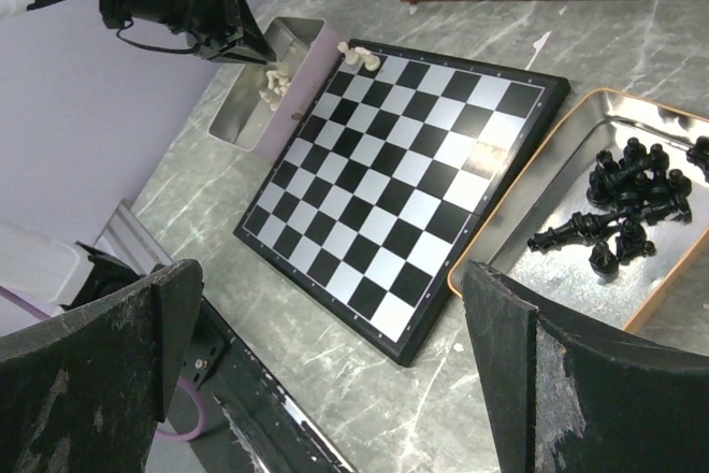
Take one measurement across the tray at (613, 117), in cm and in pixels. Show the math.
Physical size: about 13.5 cm
Edges: (532, 159), (682, 272)
Size in pixels = sqrt((682 - 532)^2 + (272 - 159)^2) = 188 px
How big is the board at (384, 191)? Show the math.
Physical size: about 28.1 cm
Edges: (319, 302), (462, 59)
Size in pixels = sqrt((462 - 319)^2 + (302 - 59)^2) = 282 px
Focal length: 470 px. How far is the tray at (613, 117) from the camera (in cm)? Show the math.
Distance = focal length * physical size / size in pixels = 470 * 13.5 / 188 = 33.8 cm
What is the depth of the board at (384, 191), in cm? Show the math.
Distance = focal length * physical size / size in pixels = 470 * 28.1 / 282 = 46.8 cm
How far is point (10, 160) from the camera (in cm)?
65.8
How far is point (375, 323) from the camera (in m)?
0.414
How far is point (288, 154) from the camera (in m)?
0.566
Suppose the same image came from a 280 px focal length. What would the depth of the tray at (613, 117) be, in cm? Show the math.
Distance = focal length * physical size / size in pixels = 280 * 13.5 / 188 = 20.1 cm
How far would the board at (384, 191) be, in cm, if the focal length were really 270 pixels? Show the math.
Distance = focal length * physical size / size in pixels = 270 * 28.1 / 282 = 26.9 cm
